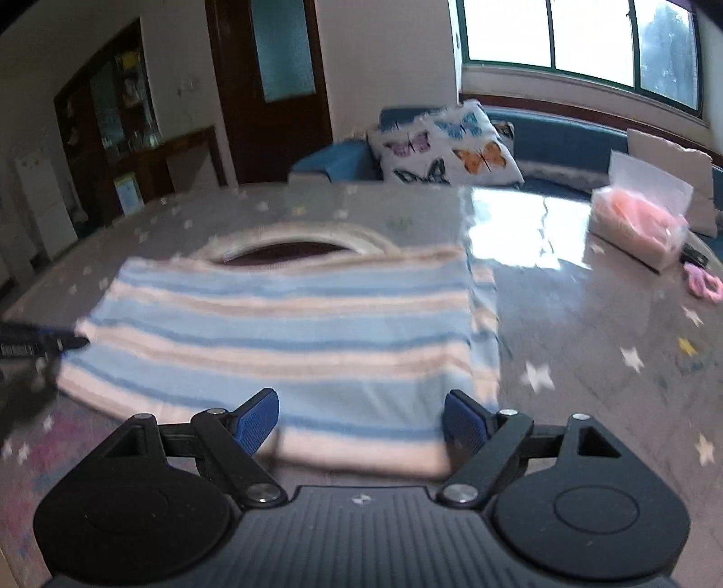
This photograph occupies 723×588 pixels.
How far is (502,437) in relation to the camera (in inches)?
3.09

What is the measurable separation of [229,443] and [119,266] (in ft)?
1.685

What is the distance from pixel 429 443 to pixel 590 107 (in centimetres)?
258.9

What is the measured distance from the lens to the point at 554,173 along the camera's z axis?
4.724 ft

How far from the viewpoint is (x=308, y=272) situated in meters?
0.314

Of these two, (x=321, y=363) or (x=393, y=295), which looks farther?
(x=393, y=295)

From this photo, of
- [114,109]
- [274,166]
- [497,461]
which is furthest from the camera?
[114,109]

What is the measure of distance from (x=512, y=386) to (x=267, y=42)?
2.876m

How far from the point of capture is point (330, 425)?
0.184 metres

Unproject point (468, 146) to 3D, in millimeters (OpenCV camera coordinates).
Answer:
(477, -746, 1308)

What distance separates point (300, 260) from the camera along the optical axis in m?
0.351

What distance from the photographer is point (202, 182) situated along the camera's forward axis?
2499 mm

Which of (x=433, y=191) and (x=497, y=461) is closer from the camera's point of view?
(x=497, y=461)

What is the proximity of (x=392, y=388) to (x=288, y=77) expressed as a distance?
285.0 centimetres

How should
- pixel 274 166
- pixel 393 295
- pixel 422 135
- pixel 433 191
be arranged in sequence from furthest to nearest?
pixel 274 166 > pixel 422 135 > pixel 433 191 > pixel 393 295

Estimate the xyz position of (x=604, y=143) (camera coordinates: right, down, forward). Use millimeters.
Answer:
(1257, -883, 1225)

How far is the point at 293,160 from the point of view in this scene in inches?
90.81

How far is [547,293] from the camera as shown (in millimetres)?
264

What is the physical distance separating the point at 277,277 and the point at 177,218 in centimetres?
39.5

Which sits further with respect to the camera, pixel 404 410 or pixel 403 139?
pixel 403 139

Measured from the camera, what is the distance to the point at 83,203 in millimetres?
3298

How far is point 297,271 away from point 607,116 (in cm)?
226.8

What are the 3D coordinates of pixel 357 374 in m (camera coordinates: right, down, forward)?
(-0.002, 0.038, 0.211)
